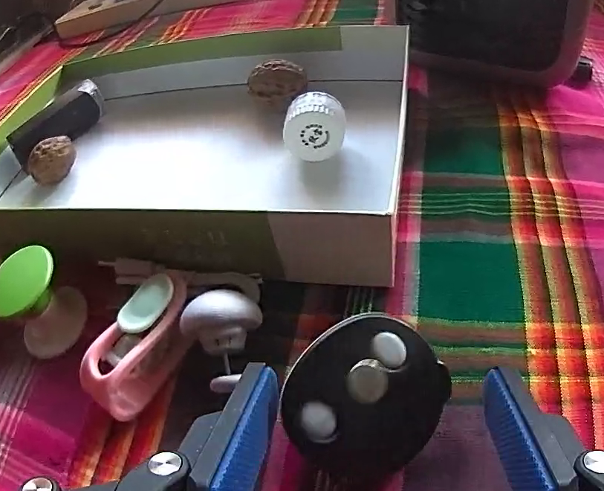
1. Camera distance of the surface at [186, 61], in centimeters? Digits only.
26.3
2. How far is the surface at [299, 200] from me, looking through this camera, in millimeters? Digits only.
191
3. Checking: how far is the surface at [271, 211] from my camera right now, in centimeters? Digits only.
13.6
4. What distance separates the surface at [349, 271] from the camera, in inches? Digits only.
5.9
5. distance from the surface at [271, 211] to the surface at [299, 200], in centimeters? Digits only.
5.6
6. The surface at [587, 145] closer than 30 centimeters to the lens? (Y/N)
Y
